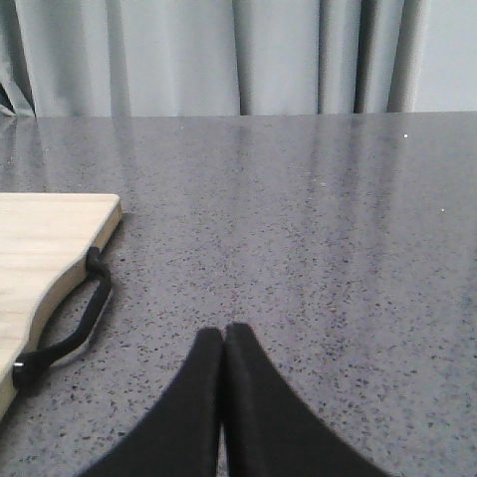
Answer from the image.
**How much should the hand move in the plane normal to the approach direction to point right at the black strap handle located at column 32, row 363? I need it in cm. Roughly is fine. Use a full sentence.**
To line the gripper up with the black strap handle located at column 32, row 363 in its own frame, it should move 8 centimeters left and 6 centimeters down.

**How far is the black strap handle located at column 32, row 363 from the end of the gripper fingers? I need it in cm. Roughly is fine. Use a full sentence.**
The gap between the jaw tips and the black strap handle located at column 32, row 363 is about 13 centimeters.

